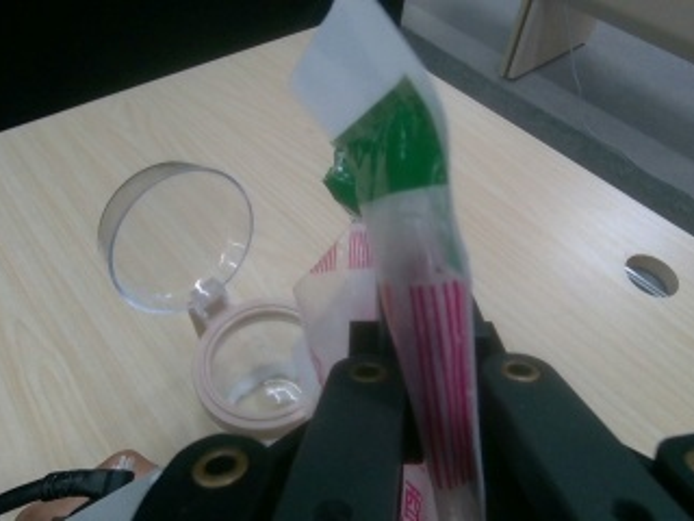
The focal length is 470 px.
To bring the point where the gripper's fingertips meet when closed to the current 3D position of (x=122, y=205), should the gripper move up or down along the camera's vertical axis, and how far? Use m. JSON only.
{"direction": "up", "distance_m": 0.033}

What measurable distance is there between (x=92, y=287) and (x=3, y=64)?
1.086 ft

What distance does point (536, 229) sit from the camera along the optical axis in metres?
0.441

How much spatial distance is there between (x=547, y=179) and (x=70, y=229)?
1.510ft

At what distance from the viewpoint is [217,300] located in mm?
272

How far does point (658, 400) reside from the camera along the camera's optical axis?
0.345 meters

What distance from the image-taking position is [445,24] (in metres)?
1.795

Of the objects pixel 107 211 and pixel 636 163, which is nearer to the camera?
pixel 107 211

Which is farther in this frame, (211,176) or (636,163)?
(636,163)

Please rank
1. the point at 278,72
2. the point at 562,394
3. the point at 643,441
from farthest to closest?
the point at 278,72 → the point at 643,441 → the point at 562,394

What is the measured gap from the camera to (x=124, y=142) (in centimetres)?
48.8

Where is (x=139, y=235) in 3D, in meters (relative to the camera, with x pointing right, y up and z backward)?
(-0.098, 0.012, -0.227)

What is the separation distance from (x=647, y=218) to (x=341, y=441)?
0.503 metres

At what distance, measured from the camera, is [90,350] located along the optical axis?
0.353 meters

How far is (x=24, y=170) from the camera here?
0.459 meters

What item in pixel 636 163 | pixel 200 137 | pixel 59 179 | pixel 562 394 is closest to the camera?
pixel 562 394

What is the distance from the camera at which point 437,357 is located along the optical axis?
0.240ft

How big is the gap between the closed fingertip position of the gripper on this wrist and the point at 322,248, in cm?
30.8

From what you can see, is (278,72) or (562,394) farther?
(278,72)

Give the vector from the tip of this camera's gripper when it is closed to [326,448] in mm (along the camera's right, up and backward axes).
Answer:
(-17, -15, 53)

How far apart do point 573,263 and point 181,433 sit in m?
0.351

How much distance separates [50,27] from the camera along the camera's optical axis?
538mm

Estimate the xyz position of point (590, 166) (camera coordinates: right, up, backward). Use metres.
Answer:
(0.725, 0.281, -1.362)

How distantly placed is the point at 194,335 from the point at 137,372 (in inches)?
1.79

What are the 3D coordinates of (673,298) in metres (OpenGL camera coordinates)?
(0.289, -0.034, -0.401)

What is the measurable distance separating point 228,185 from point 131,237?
52mm

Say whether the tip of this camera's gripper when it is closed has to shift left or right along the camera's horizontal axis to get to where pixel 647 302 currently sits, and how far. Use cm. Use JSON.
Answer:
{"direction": "right", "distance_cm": 24.8}
